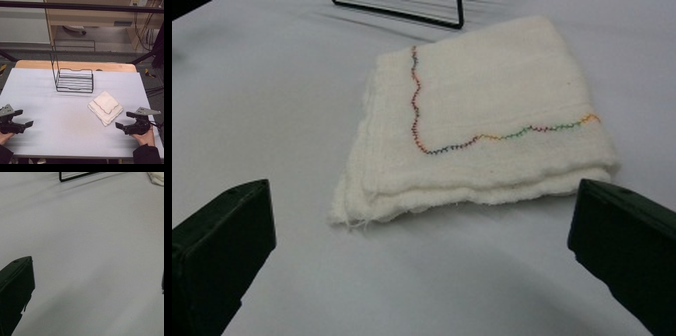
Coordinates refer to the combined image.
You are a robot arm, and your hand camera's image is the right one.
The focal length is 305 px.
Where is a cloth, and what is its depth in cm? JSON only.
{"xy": [477, 126], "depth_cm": 16.7}
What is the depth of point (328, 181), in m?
0.189
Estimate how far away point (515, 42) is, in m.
0.206
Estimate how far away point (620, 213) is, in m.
0.071
